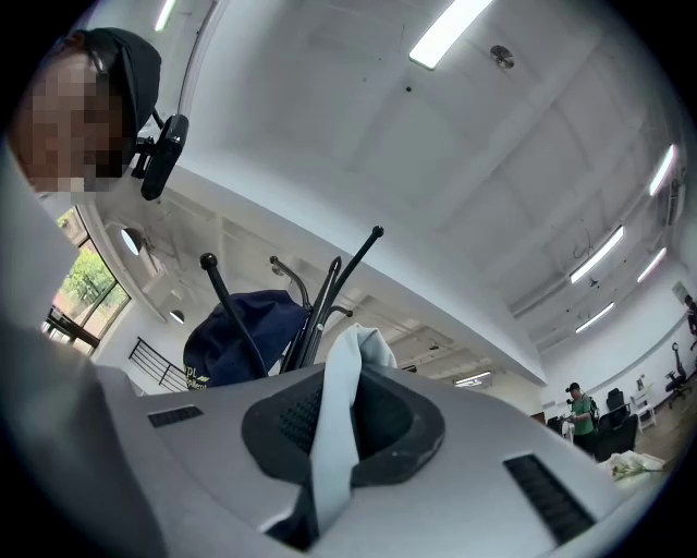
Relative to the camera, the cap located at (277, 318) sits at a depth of 23.7cm.
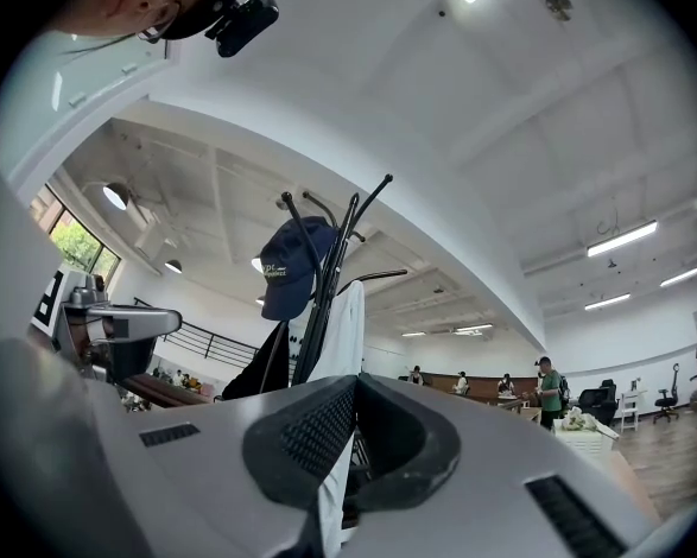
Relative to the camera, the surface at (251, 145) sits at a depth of 80.6cm.
